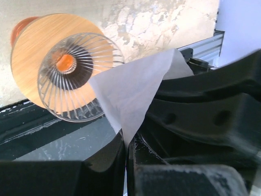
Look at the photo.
Find the distance between the white paper coffee filter located at [135, 90] and the camera. Give it in cm. No need to be exact. Format: JSON
Answer:
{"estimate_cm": 13}
Find the distance between the dripper located at [72, 77] and the camera. Give it in cm. No need to be exact. Format: JSON
Answer:
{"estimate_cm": 23}
Find the distance between the wooden collar located at [29, 49] and the camera. Give it in cm. No need to be exact. Format: JSON
Answer:
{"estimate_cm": 19}
Find the distance between point [42, 117] and the camera. Give it in cm. No need to be exact. Format: JSON
Answer:
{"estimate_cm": 37}
